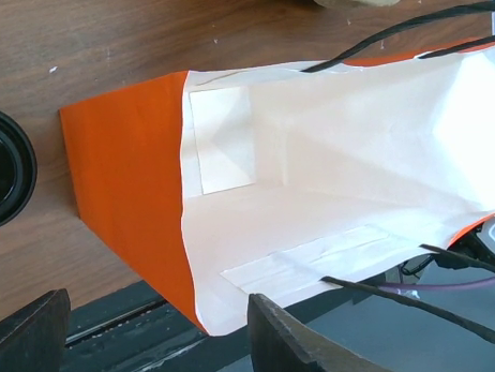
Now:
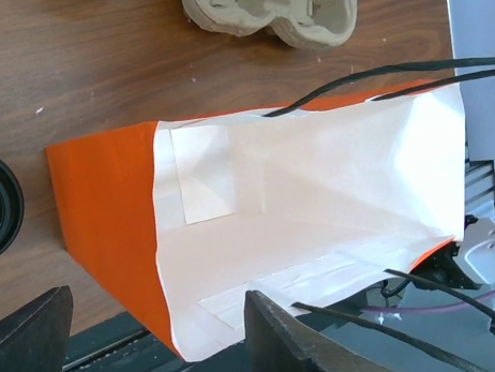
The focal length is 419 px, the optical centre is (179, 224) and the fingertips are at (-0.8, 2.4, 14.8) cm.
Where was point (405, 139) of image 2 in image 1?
[448, 105]
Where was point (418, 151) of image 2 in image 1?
[465, 117]
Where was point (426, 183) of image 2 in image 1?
[473, 153]
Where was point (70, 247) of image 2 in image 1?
[83, 213]
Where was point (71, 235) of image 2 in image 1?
[85, 201]
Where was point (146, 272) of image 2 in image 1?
[167, 240]
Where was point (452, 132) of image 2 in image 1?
out of view
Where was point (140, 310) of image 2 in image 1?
[160, 280]
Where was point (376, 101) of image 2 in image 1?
[423, 59]
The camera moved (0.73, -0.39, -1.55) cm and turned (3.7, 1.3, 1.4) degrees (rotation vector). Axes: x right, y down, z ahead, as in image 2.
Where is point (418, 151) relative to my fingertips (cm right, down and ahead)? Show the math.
Match in image 1: (465, 117)
Lens distortion: small
Without the rotation = (465, 117) rotated by (-3.7, -1.3, -1.4) degrees = (445, 140)
Parallax in x = 445 - 418 = 27 px
Pixels from centre = 445 - 179 = 266 px
Depth = (focal length * move right - pixels from centre * move ahead) / parallax = (419 * 0.73 - 266 * (-1.55)) / 27 = (305.87 - (-412.3)) / 27 = 718.17 / 27 = 26.6 cm
Right of the camera: about 15.4 cm
Down from the camera: about -4.7 cm
From the fingertips = (right, down, depth) - fingertips = (15.4, -4.7, 26.6) - (-0.8, 2.4, 14.8) = (16.2, -7.1, 11.8) cm
Between the fingers? no
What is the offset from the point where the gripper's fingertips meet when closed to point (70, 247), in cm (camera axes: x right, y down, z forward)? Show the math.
Match in image 1: (83, 213)
Lens distortion: small
Without the rotation = (83, 213) rotated by (-3.7, -1.3, -1.4) degrees = (73, 243)
Parallax in y = 243 - 247 = -4 px, too small to triangulate
Estimated depth: about 39.8 cm
Right of the camera = (x - centre x) * depth / focal length = (70 - 179) * 39.8 / 419 = -10.4 cm
Down from the camera = (y - centre y) * depth / focal length = (247 - 224) * 39.8 / 419 = 2.2 cm
From the fingertips = (right, down, depth) - fingertips = (-10.4, 2.2, 39.8) - (-0.8, 2.4, 14.8) = (-9.6, -0.2, 25.0) cm
Between the fingers? no
